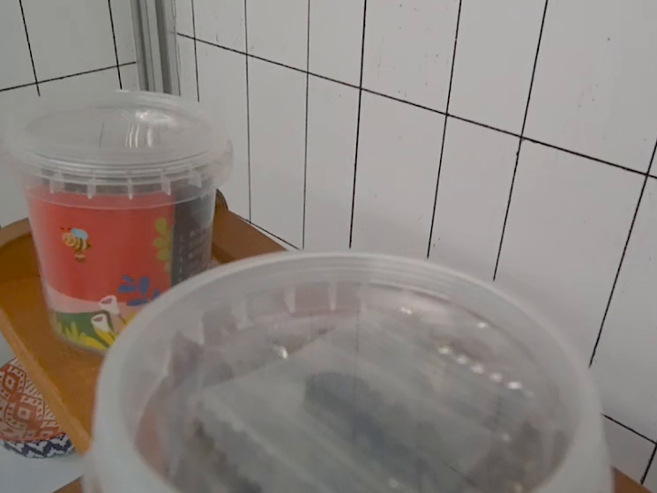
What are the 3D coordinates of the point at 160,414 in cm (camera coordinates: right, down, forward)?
(-2.5, 2.4, 9.1)

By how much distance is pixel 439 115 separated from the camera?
0.418 meters

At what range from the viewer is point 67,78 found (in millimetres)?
576

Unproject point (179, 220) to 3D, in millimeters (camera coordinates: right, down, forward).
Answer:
(-47, -8, 187)

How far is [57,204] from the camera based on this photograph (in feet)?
0.580

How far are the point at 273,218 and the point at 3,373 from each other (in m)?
0.280

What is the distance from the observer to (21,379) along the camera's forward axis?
1.815 feet

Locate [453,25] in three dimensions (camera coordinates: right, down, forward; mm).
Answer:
(82, -136, 386)

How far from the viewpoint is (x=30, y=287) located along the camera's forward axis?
0.738ft

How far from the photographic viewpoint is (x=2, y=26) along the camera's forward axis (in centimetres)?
51.9

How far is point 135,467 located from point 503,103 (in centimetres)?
35.0

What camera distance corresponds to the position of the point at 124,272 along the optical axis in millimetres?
186

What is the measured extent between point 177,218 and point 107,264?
0.082 feet

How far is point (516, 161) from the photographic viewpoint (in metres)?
0.388

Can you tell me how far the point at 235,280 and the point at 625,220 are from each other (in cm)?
31.0

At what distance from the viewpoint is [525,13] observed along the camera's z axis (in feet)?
1.151
